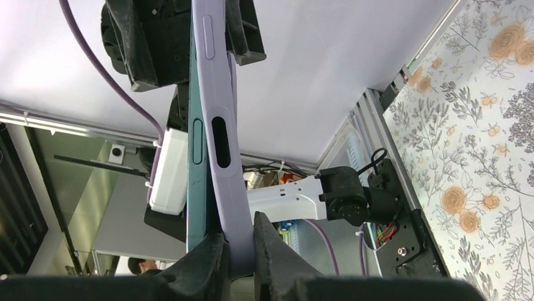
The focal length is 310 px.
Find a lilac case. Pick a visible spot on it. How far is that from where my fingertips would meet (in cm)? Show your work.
Where the fingertips would meet: at (243, 214), depth ≈ 14.9 cm
Lilac case: at (221, 137), depth ≈ 11.3 cm
Forward = object depth - fingertip depth = 11.3 - 14.9 = -3.6 cm
Right of the fingertips ≈ -0.8 cm
Down from the fingertips ≈ -3.2 cm
Total distance = √(forward² + right² + down²) = √((-3.6)² + (-0.8)² + (-3.2)²) = 4.9 cm
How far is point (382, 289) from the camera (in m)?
0.032
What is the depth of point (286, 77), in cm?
71.4
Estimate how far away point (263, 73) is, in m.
0.706
